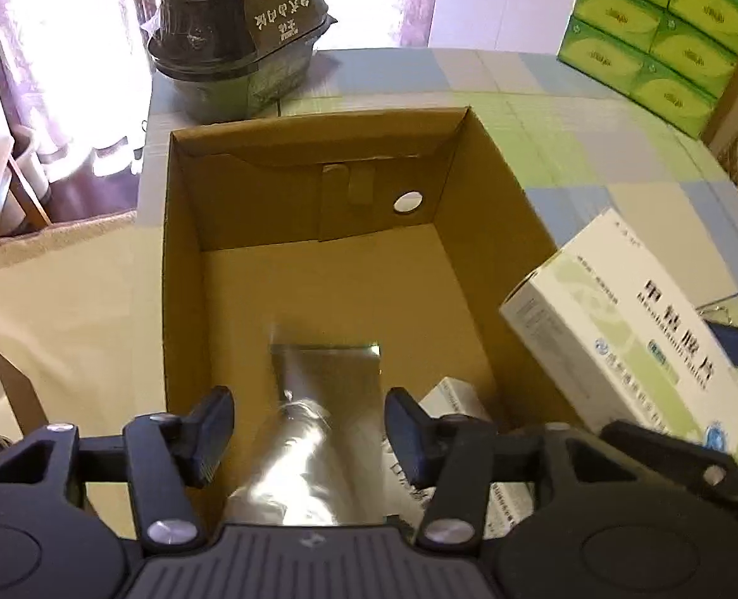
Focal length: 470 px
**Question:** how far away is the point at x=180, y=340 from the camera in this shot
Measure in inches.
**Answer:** 9.0 inches

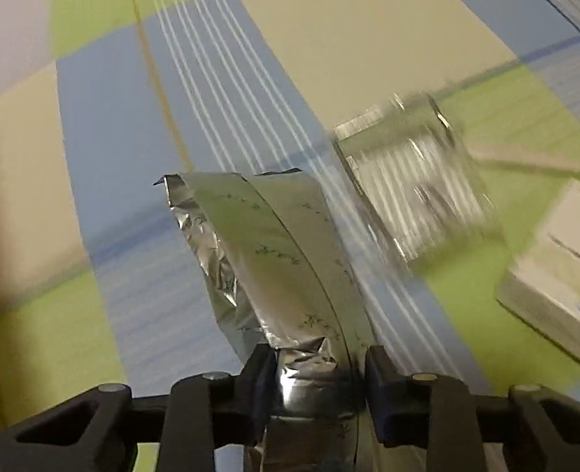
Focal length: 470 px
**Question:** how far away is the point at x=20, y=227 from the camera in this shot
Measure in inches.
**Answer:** 9.6 inches

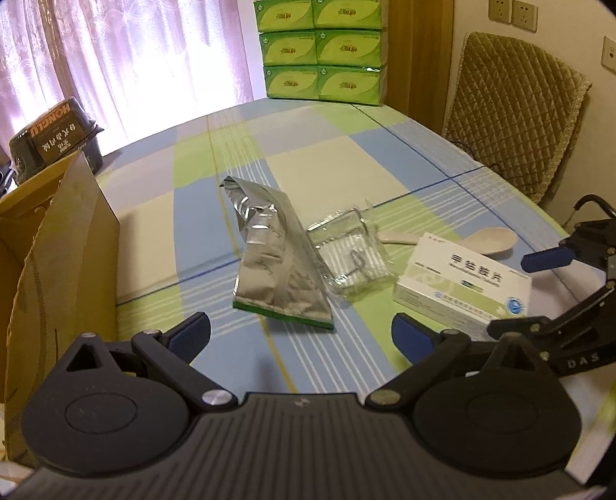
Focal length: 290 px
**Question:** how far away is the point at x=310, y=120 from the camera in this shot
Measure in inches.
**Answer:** 19.8 inches

